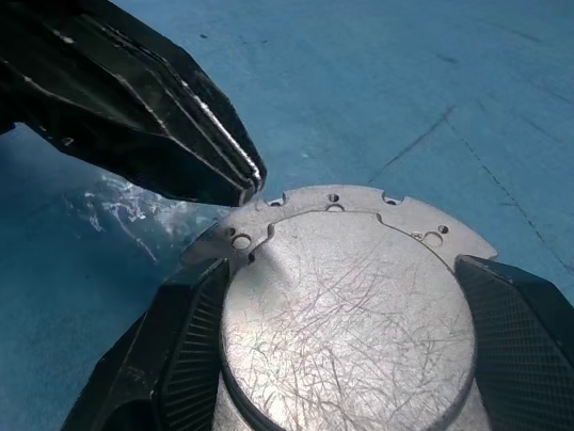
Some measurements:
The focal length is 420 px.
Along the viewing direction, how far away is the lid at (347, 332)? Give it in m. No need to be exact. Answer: 0.09 m
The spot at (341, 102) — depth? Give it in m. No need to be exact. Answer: 0.20 m
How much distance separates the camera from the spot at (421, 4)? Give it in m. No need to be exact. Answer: 0.27 m
